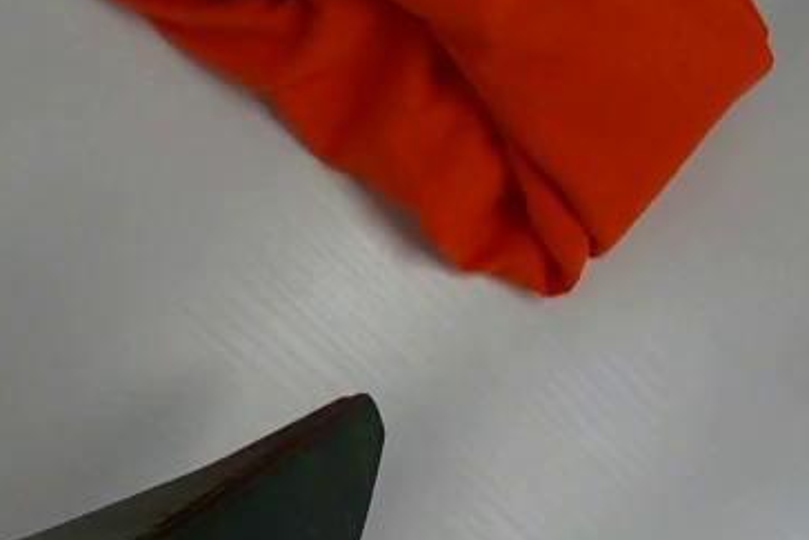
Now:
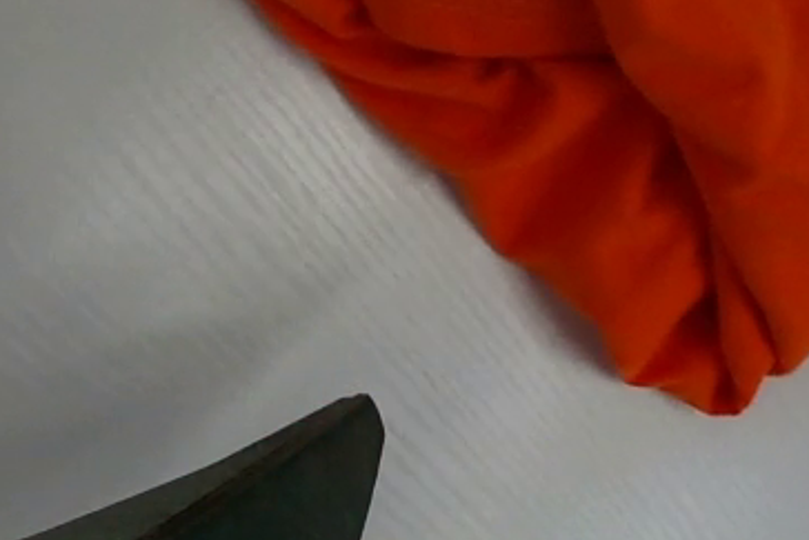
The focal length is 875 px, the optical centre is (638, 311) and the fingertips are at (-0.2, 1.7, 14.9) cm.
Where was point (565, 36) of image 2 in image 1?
out of view
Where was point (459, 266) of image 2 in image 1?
[290, 175]
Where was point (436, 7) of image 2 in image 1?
out of view
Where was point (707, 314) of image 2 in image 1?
[517, 201]
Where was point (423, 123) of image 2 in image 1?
[230, 52]
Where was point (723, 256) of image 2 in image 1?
[511, 142]
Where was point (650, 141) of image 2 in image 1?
[420, 45]
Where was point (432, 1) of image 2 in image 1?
out of view
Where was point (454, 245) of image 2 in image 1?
[284, 158]
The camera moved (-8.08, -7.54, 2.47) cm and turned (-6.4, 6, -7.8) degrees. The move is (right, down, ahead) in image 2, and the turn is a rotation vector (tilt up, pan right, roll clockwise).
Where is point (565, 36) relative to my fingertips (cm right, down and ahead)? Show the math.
In image 1: out of view, so can't triangulate
Depth by eye ~ 19.6 cm
Right of the camera = (x - centre x) * depth / focal length = (565 - 638) * 19.6 / 875 = -1.6 cm
Down from the camera = (y - centre y) * depth / focal length = (36 - 311) * 19.6 / 875 = -6.2 cm
From the fingertips = (right, down, depth) - fingertips = (-1.6, -6.2, 19.6) - (-0.2, 1.7, 14.9) = (-1.4, -7.9, 4.7) cm
Between the fingers? no
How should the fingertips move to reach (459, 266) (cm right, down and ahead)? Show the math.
In image 1: (290, 175)
Lens distortion: small
Without the rotation = (290, 175) rotated by (6.4, -6, 7.8) degrees = (198, 7)
Shift in x = 198 - 459 = -261 px
Pixels from centre = 198 - 638 = -440 px
Depth = (focal length * move right - pixels from centre * move ahead) / shift = (875 * (-8.08) - (-440) * 2.47) / (-261) = (-7070 - (-1086.8)) / (-261) = -5983.2 / (-261) = 22.9 cm
Right of the camera = (x - centre x) * depth / focal length = (459 - 638) * 22.9 / 875 = -4.7 cm
Down from the camera = (y - centre y) * depth / focal length = (266 - 311) * 22.9 / 875 = -1.2 cm
From the fingertips = (right, down, depth) - fingertips = (-4.7, -1.2, 22.9) - (-0.2, 1.7, 14.9) = (-4.5, -2.9, 8.0) cm
Between the fingers? no
